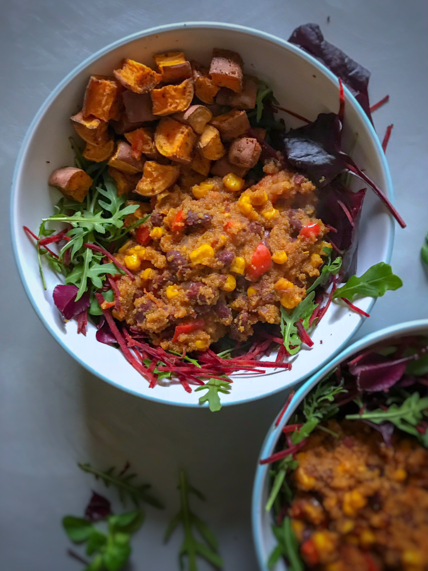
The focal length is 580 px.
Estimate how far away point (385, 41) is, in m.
0.338
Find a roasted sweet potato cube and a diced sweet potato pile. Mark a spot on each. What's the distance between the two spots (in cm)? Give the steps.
Roasted sweet potato cube: pixel (136, 77), depth: about 27.9 cm
Diced sweet potato pile: pixel (169, 121), depth: about 29.9 cm
Gap across the image: about 2.1 cm
Depth gap = 29.9 - 27.9 = 2.0 cm
Distance = sqrt(gap across the image^2 + depth gap^2) = sqrt(2.1^2 + 2.0^2) = 2.9 cm
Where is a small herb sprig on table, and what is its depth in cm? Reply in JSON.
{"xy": [124, 485], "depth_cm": 34.0}
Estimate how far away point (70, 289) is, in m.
0.298
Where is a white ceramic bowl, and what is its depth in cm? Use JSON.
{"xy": [291, 94], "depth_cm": 29.8}
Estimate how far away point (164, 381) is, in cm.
29.8
